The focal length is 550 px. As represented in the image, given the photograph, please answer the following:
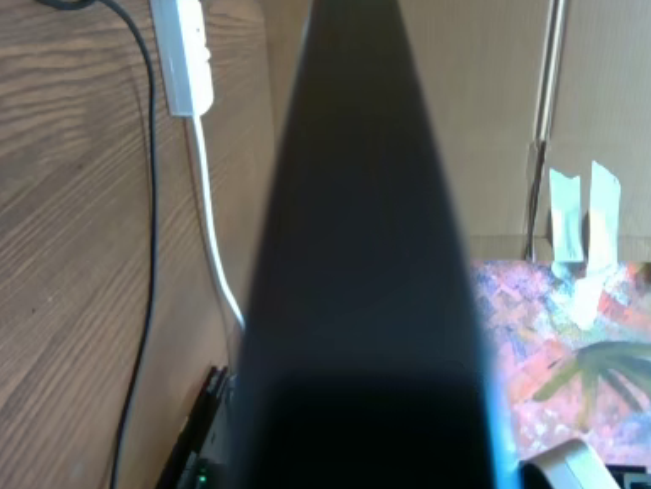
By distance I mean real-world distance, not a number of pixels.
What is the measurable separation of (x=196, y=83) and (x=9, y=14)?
0.667ft

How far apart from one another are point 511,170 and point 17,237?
0.755 m

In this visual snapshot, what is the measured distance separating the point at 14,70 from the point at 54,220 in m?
0.087

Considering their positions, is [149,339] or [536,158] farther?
[536,158]

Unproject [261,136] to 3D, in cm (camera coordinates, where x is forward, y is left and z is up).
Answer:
(79.8, 9.0, 15.5)

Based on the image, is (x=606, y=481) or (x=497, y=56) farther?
(x=497, y=56)

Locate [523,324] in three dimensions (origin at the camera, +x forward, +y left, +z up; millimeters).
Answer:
(1011, -374, -150)

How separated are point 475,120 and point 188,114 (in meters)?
0.516

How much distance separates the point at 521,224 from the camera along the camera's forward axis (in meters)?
0.923

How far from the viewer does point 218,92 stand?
0.622 metres

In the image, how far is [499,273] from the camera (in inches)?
38.21

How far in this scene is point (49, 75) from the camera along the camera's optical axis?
330 mm

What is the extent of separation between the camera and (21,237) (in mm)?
311

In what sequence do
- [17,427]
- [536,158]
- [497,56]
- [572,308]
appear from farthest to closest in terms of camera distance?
[572,308]
[536,158]
[497,56]
[17,427]

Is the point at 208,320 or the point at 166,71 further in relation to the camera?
the point at 208,320

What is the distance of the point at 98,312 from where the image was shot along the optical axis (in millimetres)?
390

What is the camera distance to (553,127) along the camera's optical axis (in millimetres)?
847

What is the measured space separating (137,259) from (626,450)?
1.094 m

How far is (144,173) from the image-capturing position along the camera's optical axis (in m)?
0.453

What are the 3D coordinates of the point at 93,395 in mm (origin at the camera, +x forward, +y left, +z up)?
(385, 157, -103)

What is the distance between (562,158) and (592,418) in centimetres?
56.4

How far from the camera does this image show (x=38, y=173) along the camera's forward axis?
32.2cm

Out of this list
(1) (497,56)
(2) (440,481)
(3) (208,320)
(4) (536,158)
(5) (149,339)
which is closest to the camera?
(2) (440,481)
